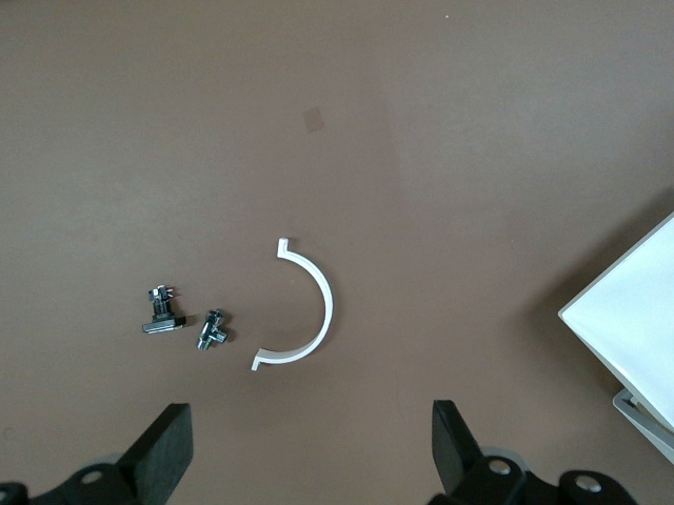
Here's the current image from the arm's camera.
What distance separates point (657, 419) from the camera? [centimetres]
~50.0 centimetres.
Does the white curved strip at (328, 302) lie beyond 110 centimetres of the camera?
No.
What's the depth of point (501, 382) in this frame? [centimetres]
~57.5 centimetres.
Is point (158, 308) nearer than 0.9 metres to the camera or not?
Yes.
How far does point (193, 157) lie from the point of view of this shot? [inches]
~22.4 inches.
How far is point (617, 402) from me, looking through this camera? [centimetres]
~55.6 centimetres.
